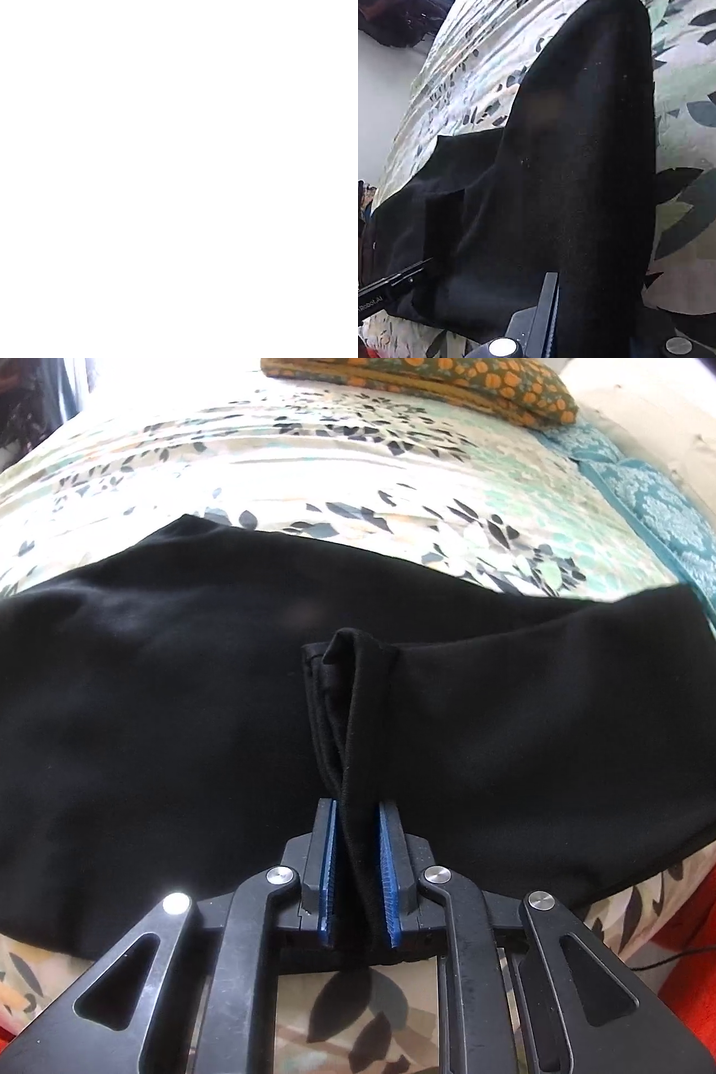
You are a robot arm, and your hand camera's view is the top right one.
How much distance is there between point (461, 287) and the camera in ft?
0.887

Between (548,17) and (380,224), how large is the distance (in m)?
0.422

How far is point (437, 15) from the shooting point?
2.425m

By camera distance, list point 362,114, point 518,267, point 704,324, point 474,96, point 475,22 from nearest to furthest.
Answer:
point 704,324 < point 518,267 < point 474,96 < point 475,22 < point 362,114

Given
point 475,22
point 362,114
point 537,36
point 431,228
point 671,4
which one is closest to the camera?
point 671,4

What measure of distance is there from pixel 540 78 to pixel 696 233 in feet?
0.390

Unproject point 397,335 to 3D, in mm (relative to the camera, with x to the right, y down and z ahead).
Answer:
(-191, 200, 381)

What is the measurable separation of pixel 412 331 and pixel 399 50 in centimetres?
275.6

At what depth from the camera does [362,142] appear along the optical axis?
7.104 feet

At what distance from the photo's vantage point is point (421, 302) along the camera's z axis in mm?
305

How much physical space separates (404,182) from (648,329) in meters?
0.697

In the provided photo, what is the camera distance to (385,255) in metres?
0.484

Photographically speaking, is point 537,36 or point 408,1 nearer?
point 537,36

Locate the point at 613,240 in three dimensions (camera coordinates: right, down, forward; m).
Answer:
(0.023, 0.019, 0.099)

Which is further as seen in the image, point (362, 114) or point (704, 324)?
point (362, 114)

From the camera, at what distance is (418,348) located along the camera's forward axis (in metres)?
0.327

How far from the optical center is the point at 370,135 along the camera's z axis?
7.289 feet

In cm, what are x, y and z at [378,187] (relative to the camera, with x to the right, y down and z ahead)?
(-49.5, 1.9, 95.7)

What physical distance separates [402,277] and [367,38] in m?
2.750

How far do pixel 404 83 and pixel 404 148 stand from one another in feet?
6.516

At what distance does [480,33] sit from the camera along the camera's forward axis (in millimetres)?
679

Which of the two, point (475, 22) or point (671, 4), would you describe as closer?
point (671, 4)

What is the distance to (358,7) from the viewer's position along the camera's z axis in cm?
211.9
